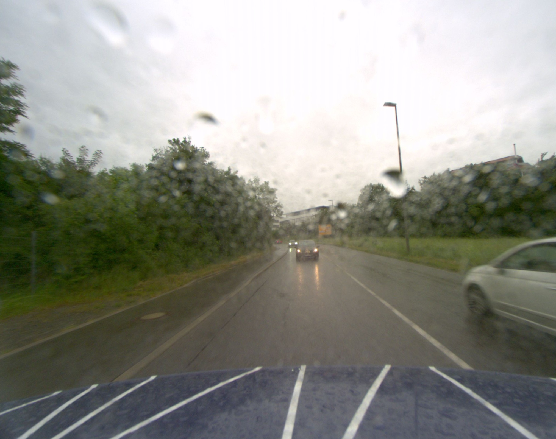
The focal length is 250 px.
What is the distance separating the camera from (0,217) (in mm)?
12764

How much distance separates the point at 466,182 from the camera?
97.2ft

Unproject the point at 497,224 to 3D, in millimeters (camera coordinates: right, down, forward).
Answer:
(25644, 609, 26611)

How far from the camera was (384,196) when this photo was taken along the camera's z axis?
62.3m

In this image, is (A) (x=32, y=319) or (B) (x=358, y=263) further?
(B) (x=358, y=263)

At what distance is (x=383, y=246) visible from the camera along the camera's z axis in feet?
68.5

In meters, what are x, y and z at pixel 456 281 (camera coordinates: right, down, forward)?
(6.26, 2.15, 7.96)

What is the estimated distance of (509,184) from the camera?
2690 cm

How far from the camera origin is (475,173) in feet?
99.0

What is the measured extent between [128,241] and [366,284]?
8.65 m

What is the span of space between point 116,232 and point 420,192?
1726 inches

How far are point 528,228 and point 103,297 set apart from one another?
35690 mm

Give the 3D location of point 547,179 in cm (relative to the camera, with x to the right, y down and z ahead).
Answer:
(2841, -423, 2382)

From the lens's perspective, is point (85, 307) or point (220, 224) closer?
point (85, 307)

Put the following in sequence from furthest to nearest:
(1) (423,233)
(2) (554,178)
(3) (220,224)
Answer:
(1) (423,233)
(2) (554,178)
(3) (220,224)

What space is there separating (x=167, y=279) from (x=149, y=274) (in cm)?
112

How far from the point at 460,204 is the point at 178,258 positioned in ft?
106

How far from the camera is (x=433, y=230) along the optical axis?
111 feet

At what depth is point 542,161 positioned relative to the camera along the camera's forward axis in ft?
89.7

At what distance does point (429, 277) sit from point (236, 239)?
16.9 meters

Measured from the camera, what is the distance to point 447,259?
11.2 meters

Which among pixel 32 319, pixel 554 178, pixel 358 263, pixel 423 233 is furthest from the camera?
pixel 423 233

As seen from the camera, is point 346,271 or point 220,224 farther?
point 220,224
